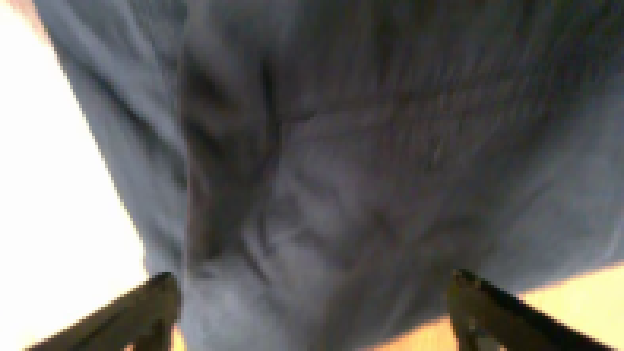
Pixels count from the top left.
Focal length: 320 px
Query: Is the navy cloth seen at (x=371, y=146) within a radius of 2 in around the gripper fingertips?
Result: No.
